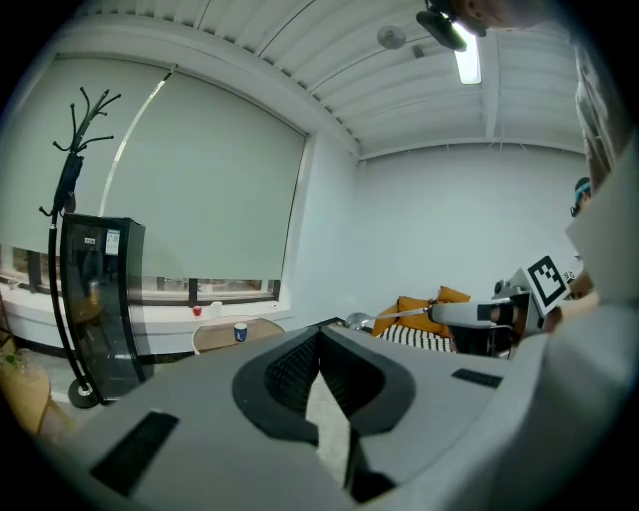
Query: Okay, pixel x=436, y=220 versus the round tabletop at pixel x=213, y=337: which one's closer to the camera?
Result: round tabletop at pixel x=213, y=337
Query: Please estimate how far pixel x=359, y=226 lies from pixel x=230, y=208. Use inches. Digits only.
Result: 70
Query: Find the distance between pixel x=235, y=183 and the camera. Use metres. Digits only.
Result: 1.21
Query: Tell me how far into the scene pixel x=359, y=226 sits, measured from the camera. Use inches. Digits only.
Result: 89
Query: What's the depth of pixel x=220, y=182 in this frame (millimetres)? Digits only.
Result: 1115
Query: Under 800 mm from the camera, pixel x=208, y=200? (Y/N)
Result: N
